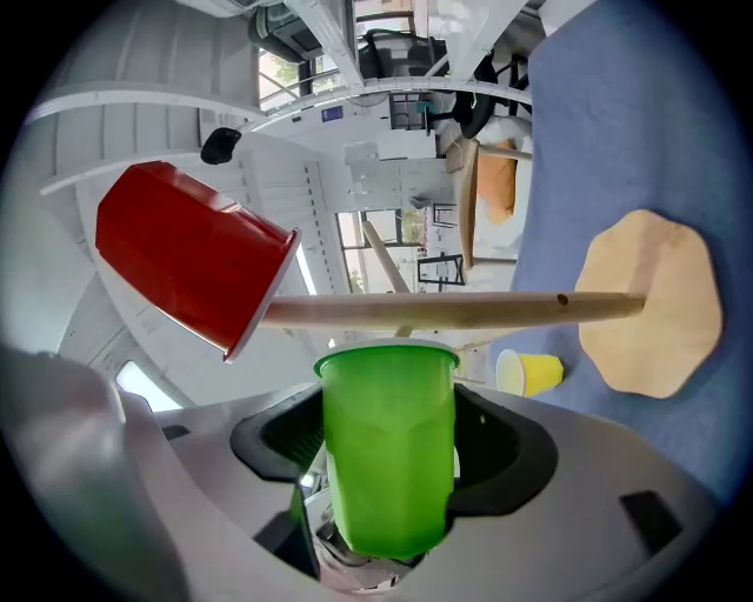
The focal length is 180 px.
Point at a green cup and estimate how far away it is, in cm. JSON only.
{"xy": [387, 453], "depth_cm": 6.5}
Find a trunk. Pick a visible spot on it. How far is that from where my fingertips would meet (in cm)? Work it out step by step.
Where the fingertips would meet: pixel (374, 383), depth: about 10.7 cm
Trunk: pixel (470, 307), depth: about 8.4 cm
Ahead = object depth - fingertip depth = 8.4 - 10.7 = -2.3 cm
Right of the fingertips: about 4.9 cm
Down from the fingertips: about -4.9 cm
Straight-line distance = sqrt(ahead^2 + right^2 + down^2) = sqrt((-2.3)^2 + 4.9^2 + (-4.9)^2) = 7.3 cm
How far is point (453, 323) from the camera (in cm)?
8.7
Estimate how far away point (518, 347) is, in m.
0.284
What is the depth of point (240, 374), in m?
1.747
